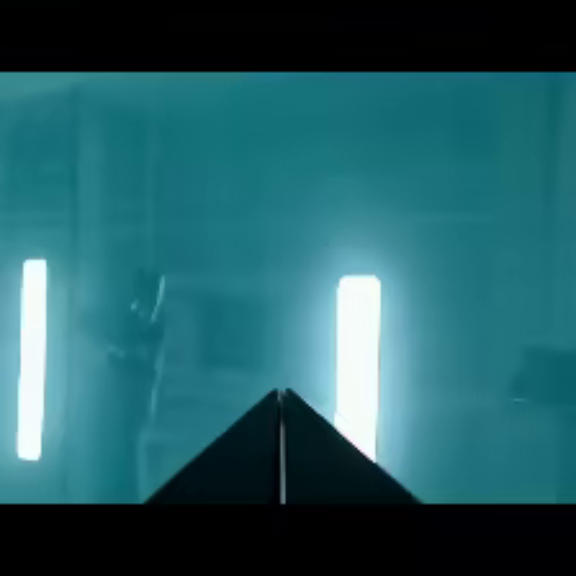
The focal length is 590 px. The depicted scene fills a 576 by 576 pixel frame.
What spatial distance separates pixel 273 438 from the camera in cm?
13.7

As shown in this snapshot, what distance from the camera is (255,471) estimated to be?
0.117 m

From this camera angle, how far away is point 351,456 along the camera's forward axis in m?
0.121

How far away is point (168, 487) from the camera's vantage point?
4.32 inches

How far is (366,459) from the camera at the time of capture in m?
0.121

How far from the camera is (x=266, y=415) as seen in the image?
0.146m
